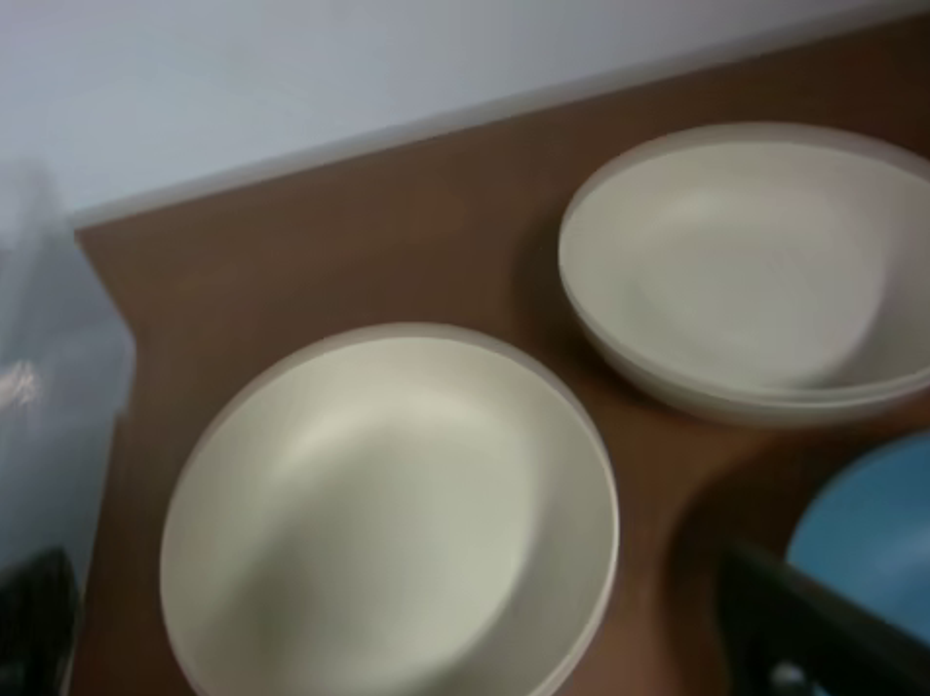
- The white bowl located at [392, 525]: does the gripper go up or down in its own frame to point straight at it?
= down
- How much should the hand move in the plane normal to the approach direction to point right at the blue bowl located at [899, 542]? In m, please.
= 0.210 to the right, 0.107 down
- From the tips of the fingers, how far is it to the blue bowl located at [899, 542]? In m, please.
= 0.269
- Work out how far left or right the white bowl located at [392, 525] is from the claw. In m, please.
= 0.005 to the right
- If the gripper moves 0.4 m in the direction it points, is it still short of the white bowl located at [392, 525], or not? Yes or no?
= No.
